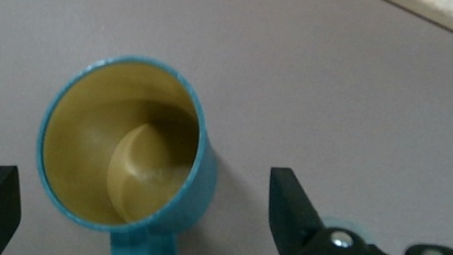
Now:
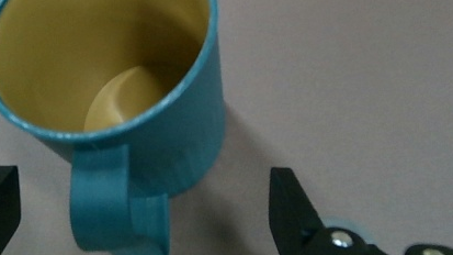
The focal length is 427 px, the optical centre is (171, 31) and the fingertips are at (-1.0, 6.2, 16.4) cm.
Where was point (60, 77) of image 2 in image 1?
[87, 151]
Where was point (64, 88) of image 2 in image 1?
[89, 158]
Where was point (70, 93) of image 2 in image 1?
[94, 159]
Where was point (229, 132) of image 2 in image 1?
[220, 178]
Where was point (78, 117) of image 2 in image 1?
[101, 174]
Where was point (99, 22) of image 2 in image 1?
[113, 106]
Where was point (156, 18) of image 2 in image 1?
[158, 99]
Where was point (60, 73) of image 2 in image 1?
[86, 148]
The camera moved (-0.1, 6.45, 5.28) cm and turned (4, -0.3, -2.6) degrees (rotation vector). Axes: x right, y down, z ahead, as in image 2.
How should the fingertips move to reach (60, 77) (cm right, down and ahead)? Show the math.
Same point in image 1: (87, 151)
Lens distortion: small
With the camera's turn undone = (87, 151) rotated by (-4, 0.3, 2.6) degrees = (81, 180)
Disparity in y = 180 − 77 = 103 px
Pixels from centre = 180 − 31 = 149 px
Depth = (focal length × move down − pixels from centre × move ahead) ÷ disparity = (427 × 6.45 − 149 × 5.28) ÷ 103 = (2754.15 − 786.72) ÷ 103 = 1967.43 ÷ 103 = 19.1 cm
Right of the camera = (x − centre x) × depth ÷ focal length = (60 − 171) × 19.1 ÷ 427 = -5.0 cm
Down from the camera = (y − centre y) × depth ÷ focal length = (77 − 31) × 19.1 ÷ 427 = 2.1 cm
From the fingertips = (right, down, depth) − fingertips = (-5.0, 2.1, 19.1) − (-1.0, 6.2, 16.4) = (-4.0, -4.1, 2.7) cm
If I closed now, would that point be between the fingertips? no
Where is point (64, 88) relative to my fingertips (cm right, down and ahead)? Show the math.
Same point in image 1: (89, 158)
Lens distortion: small
With the camera's turn undone = (89, 158) rotated by (-4, 0.3, 2.6) degrees = (83, 187)
Disparity in y = 187 − 88 = 99 px
Pixels from centre = 187 − 31 = 156 px
Depth = (focal length × move down − pixels from centre × move ahead) ÷ disparity = (427 × 6.45 − 156 × 5.28) ÷ 99 = (2754.15 − 823.68) ÷ 99 = 1930.47 ÷ 99 = 19.5 cm
Right of the camera = (x − centre x) × depth ÷ focal length = (64 − 171) × 19.5 ÷ 427 = -4.9 cm
Down from the camera = (y − centre y) × depth ÷ focal length = (88 − 31) × 19.5 ÷ 427 = 2.6 cm
From the fingertips = (right, down, depth) − fingertips = (-4.9, 2.6, 19.5) − (-1.0, 6.2, 16.4) = (-3.9, -3.6, 3.1) cm
If I closed now, would that point be between the fingertips? no
